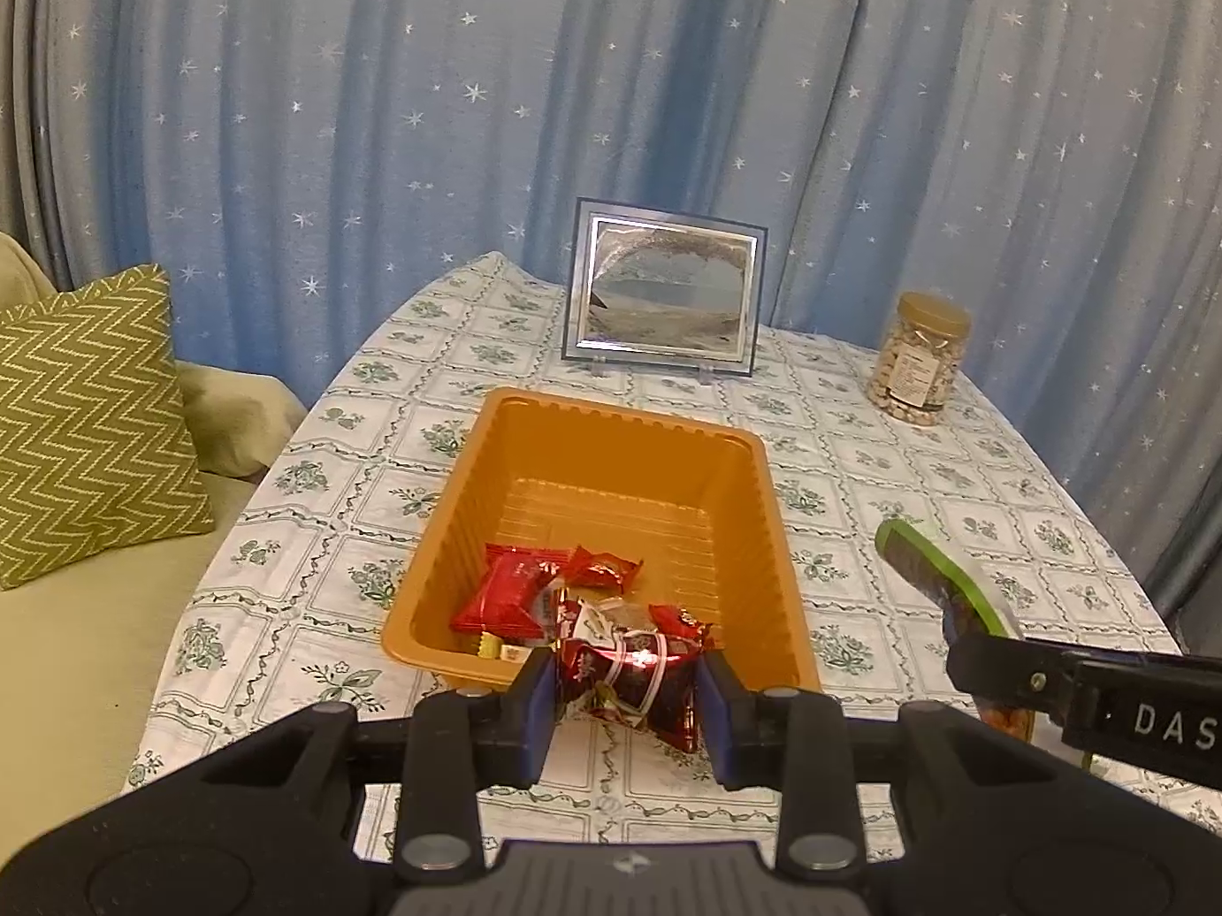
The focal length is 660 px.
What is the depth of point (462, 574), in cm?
37.9
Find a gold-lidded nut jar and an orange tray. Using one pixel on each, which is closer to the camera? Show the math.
Gold-lidded nut jar: at (924, 344), depth ≈ 70.3 cm
Orange tray: at (669, 492), depth ≈ 52.3 cm
Comparison: 52.3 < 70.3
Closer: orange tray
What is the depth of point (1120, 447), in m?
1.162
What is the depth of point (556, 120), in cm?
80.7
